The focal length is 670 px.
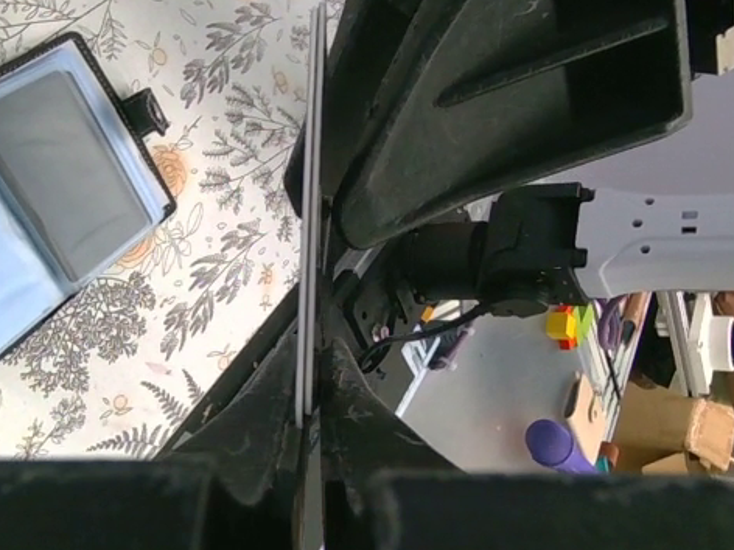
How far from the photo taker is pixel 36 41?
30.2 cm

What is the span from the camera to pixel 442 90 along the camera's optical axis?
13.7cm

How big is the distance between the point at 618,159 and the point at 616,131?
67.9 centimetres

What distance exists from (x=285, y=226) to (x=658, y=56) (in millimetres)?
321

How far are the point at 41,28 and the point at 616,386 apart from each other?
3.098ft

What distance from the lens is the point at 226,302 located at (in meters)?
0.398

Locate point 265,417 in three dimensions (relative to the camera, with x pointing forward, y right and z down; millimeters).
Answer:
(95, -15, 20)

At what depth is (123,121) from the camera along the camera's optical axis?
13.12 inches

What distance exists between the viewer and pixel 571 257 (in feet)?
1.472

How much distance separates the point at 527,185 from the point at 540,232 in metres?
0.042

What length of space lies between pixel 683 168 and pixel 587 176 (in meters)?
0.103

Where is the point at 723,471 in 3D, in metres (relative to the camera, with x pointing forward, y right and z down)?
(3.097, 1.593, 0.881)

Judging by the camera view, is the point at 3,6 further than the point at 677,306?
No

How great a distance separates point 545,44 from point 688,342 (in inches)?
54.84

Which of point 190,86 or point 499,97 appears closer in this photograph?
point 499,97

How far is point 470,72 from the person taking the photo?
0.452ft

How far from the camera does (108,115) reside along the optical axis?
325mm

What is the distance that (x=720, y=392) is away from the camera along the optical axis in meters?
1.528

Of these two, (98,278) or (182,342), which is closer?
(98,278)

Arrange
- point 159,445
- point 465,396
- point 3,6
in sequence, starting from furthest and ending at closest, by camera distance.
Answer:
1. point 465,396
2. point 159,445
3. point 3,6

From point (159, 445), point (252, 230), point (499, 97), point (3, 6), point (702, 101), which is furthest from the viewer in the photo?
point (702, 101)

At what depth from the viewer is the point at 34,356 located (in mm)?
298

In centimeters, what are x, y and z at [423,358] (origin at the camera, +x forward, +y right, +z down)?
(57.9, 4.8, 7.1)
